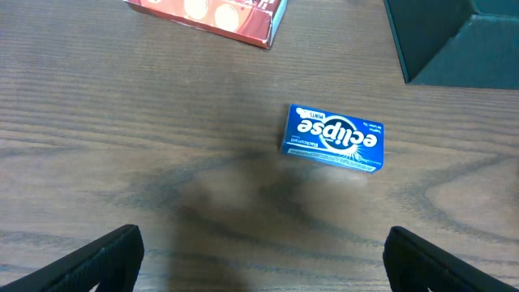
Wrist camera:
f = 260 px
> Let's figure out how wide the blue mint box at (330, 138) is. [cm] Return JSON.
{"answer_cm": 3.9}
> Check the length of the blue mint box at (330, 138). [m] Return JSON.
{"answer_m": 0.075}
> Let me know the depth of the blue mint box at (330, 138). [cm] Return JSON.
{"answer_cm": 19.8}
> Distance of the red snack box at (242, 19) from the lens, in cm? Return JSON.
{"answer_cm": 22.7}
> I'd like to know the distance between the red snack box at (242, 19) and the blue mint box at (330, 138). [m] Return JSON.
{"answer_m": 0.127}
